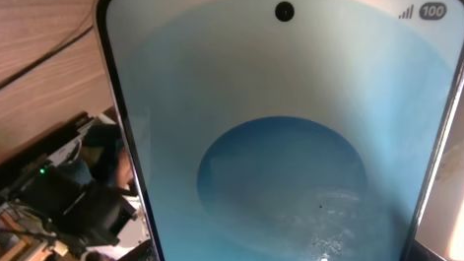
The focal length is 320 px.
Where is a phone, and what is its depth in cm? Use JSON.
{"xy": [287, 78], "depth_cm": 6.8}
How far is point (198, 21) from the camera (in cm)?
6.3
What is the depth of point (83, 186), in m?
0.478
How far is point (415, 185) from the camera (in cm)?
7.7
